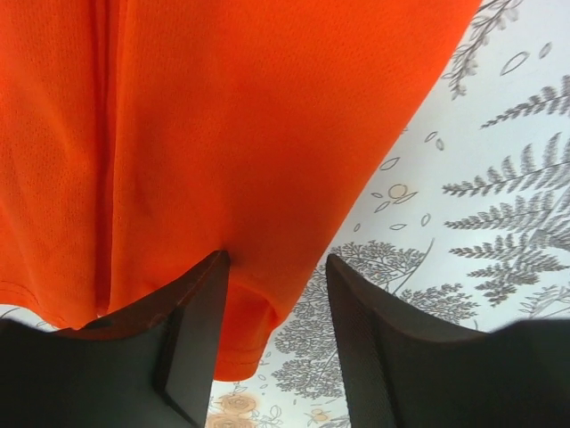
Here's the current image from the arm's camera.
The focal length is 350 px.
Question: Looking at this photo, what's the depth of the point at (x=430, y=203), in inches? Digits only.
Answer: 5.9

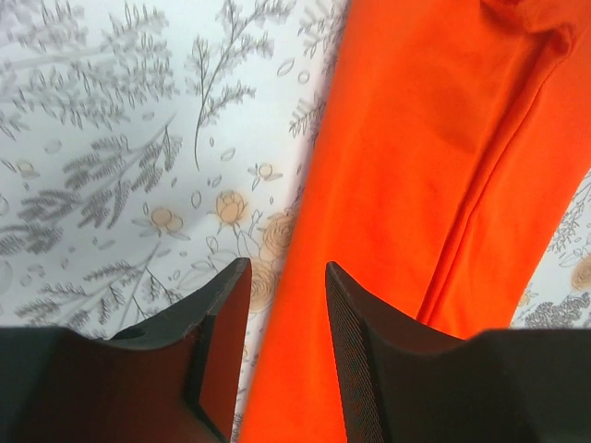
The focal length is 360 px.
Question: Looking at this photo, what's the depth of the point at (x=353, y=38), in inches? Digits only.
Answer: 7.5

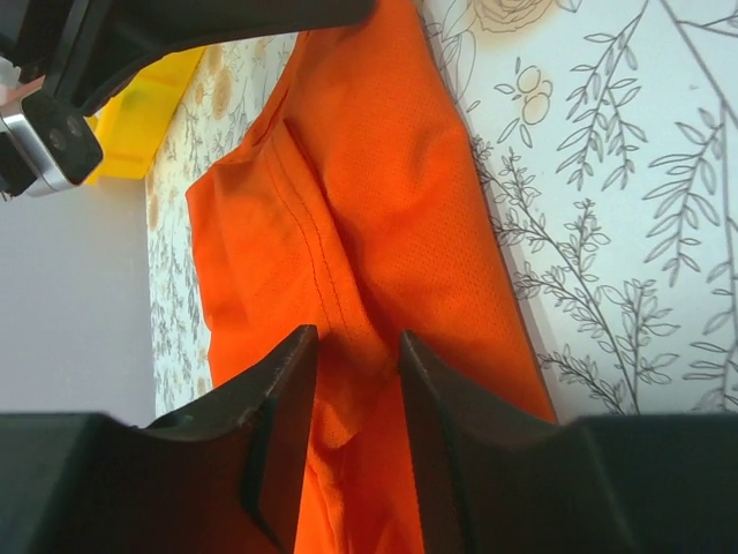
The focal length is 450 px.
Question: Looking at this photo, what's the depth of the point at (x=264, y=212), in inches? Digits only.
Answer: 7.8

